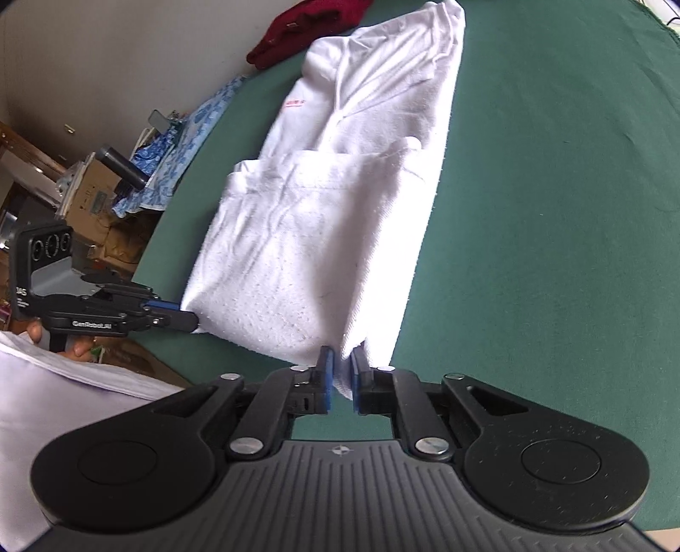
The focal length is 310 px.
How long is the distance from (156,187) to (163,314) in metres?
0.603

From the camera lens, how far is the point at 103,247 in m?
1.087

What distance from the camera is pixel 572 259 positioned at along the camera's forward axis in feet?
0.445

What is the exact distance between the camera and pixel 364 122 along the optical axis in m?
0.259

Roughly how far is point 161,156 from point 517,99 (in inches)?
39.68

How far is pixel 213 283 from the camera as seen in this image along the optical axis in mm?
246

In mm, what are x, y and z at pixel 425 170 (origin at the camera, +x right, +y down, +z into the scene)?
(58, -71, 196)

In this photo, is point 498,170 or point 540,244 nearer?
point 540,244

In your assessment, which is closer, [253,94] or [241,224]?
[241,224]

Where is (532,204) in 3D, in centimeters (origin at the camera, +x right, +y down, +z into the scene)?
(11.7, -4.4, 16.1)

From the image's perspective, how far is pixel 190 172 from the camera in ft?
1.756

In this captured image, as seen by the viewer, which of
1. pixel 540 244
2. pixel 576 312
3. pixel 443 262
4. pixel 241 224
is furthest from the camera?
pixel 241 224

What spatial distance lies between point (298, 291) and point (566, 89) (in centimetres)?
26.1

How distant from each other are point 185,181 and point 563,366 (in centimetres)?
61.3

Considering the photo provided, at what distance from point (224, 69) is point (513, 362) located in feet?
3.428

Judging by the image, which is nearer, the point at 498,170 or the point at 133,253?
the point at 498,170

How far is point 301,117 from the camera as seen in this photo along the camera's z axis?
0.315 meters

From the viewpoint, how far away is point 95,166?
1000mm

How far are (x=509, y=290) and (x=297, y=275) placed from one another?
12.3 cm

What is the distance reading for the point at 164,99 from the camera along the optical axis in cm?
93.9

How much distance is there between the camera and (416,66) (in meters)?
0.253

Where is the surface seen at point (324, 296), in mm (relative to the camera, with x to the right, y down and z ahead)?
(-7, 10, 171)

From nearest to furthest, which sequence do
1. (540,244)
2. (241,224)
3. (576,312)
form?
(576,312), (540,244), (241,224)
